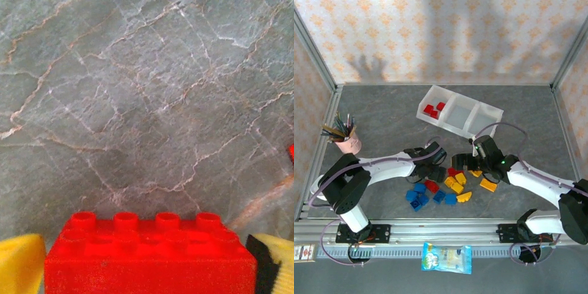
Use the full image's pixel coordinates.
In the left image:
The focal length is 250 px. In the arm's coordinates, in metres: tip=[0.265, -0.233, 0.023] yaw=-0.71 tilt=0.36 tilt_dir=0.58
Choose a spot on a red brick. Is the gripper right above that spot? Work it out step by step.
Red brick: at (148, 263)
Spot straight below the gripper: (142, 247)
Offset right in the picture ~ 0.000 m
Offset up in the picture ~ 0.005 m (as if seen from straight overhead; perspective puts the point's pixel below the landing spot)
Picture right, in the arm's axes = (cos(yaw), sin(yaw)) = (cos(-0.71), sin(-0.71)) = (0.758, -0.652)
Picture up, in the arm's axes = (-sin(yaw), cos(yaw)) = (0.652, 0.758)
Move = offset right * picture right + offset up * picture up = 0.000 * (0.758, -0.652) + 0.005 * (0.652, 0.758) = (0.003, 0.004) m
Goal = tip + move = (0.265, -0.233) + (0.003, 0.004) = (0.268, -0.229) m
Length of the move = sqrt(0.003**2 + 0.004**2) = 0.005 m
Lined up (within 0.02 m)? 0.005 < 0.02, so yes
